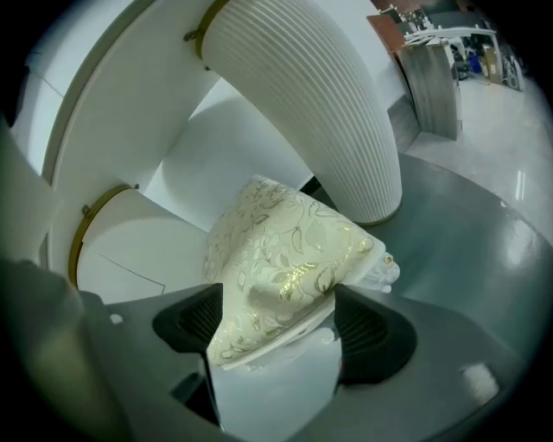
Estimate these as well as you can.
What depth would a depth sensor at the camera report for the white ribbed pedestal @ [328, 104]?
17.5 cm
From where this photo was taken, how far away is the spot at [263, 104]?
21.5 cm
please estimate depth for the spot at [219, 148]
50.7 cm
Let me know the depth of the spot at [321, 123].
20.7 cm
Identify whichever of the spot at [333, 126] and the spot at [171, 148] lies farther from the camera.
the spot at [171, 148]
Let me know the depth of the spot at [168, 192].
52.6 cm
the depth at the spot at [278, 110]?
21.4 cm
